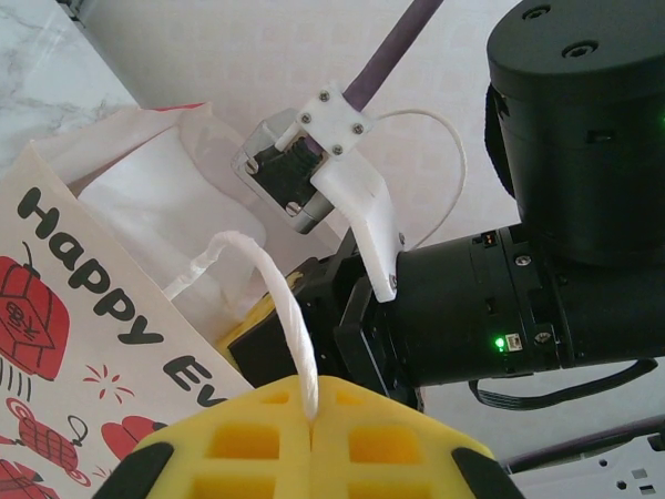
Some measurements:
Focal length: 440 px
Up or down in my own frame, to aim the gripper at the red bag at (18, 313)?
Down.
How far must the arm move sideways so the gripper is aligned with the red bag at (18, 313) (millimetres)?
Left 123 mm.
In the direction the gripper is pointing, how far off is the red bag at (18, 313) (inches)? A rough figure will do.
Approximately 3 in.
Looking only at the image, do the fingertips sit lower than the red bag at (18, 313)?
Yes.
